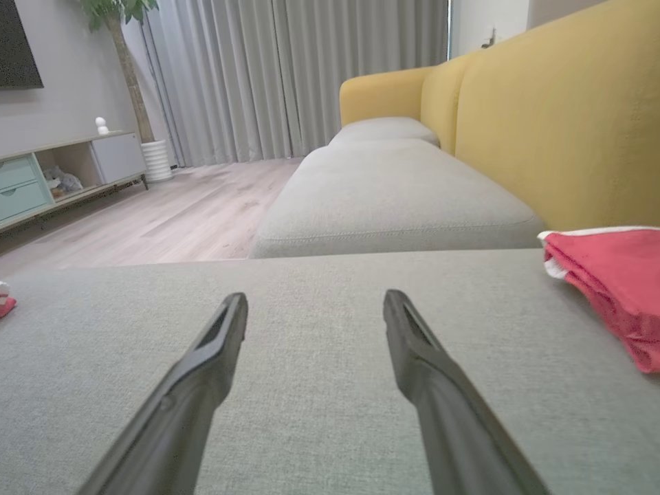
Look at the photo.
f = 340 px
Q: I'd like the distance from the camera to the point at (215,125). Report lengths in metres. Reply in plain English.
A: Its depth is about 3.71 m.
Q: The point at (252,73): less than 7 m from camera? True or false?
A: true
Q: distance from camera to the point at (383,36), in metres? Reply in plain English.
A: The point at (383,36) sits about 3.27 m away.
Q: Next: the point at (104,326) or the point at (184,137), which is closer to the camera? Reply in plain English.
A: That's the point at (104,326).
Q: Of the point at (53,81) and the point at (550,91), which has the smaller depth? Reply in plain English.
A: Looks like the point at (550,91).
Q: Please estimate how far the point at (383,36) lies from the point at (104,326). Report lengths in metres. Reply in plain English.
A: It comes to 3.64 m.
